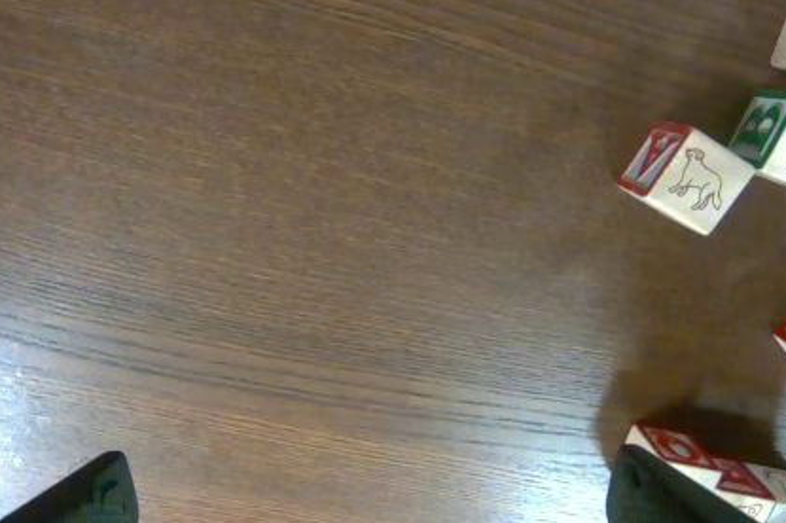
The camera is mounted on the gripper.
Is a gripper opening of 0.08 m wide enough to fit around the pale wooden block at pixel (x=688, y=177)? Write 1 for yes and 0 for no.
1
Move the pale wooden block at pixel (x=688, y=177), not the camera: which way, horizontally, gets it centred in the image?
left
